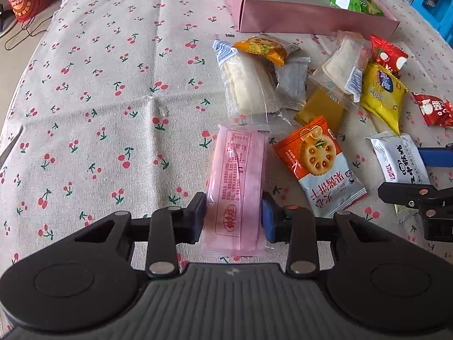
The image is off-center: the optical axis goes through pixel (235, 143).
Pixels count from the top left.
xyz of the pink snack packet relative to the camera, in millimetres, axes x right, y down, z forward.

(1, 51, 133)

